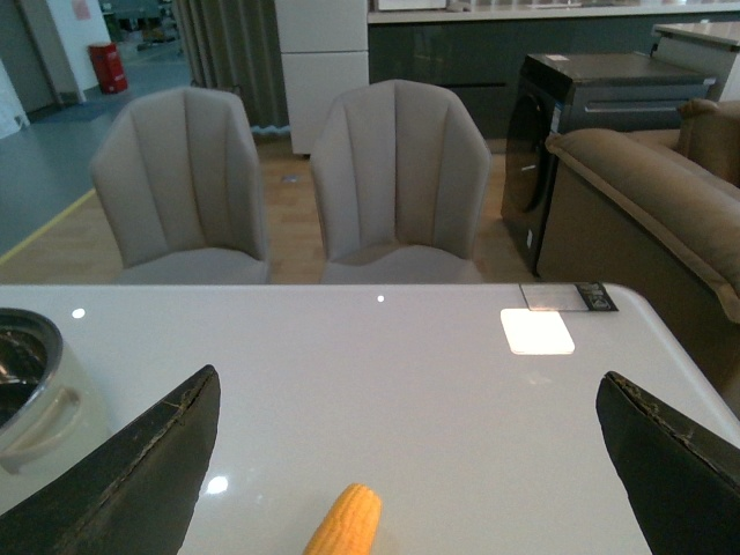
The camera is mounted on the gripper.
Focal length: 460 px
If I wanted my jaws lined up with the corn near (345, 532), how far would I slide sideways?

Left by 1.1 inches

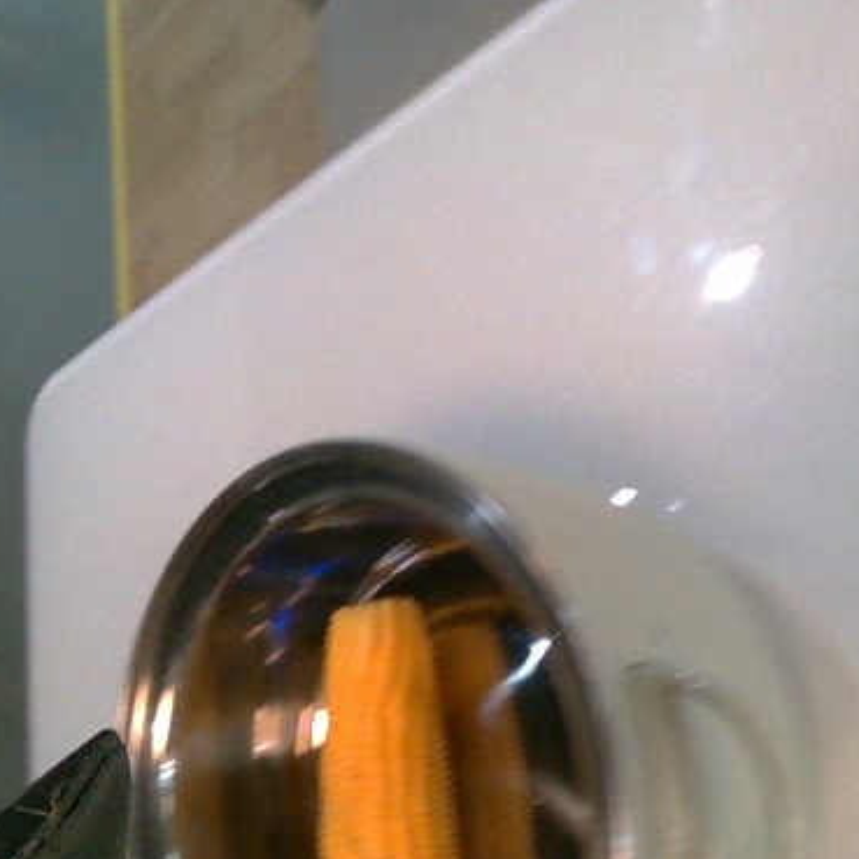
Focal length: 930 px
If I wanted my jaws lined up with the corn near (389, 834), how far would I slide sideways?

Left by 0.9 inches

